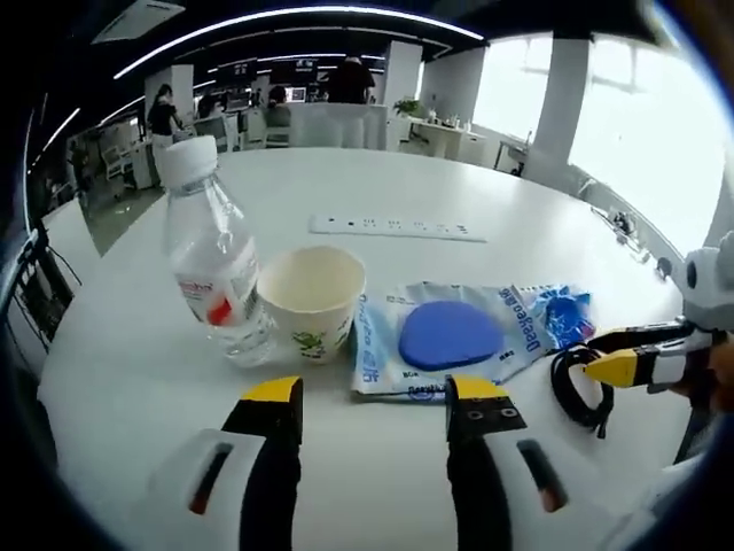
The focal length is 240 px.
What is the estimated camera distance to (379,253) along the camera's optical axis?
1.075ft

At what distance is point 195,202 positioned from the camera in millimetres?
97

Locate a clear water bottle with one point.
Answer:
(212, 260)

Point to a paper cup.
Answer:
[312,301]

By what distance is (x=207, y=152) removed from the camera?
0.291 feet

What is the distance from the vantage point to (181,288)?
4.54 inches

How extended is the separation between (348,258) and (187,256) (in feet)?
0.366

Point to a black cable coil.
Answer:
(579,383)

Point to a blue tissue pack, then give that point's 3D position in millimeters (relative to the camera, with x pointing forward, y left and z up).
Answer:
[562, 313], at (251, -255, -55)

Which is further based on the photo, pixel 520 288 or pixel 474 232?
pixel 474 232

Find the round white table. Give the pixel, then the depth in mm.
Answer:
(551, 235), 475 mm

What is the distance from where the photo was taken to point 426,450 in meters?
0.145

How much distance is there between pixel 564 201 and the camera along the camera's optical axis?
32.58 inches

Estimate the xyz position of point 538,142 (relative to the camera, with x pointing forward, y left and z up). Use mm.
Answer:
(2098, -1979, 1567)

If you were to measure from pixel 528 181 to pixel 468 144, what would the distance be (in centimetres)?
236.9

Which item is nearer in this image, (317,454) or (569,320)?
(317,454)

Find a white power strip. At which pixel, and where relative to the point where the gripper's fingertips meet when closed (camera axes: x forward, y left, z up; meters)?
(396, 227), offset (0.261, -0.038, 0.123)

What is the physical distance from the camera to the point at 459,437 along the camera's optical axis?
68 mm

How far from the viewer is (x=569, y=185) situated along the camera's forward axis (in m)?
1.167

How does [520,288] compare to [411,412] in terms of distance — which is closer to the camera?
[411,412]

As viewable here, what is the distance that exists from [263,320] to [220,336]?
0.037 m

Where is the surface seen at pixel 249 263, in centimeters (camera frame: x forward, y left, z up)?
(13.7, 7.8, 0.6)

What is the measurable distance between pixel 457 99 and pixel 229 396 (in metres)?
5.386
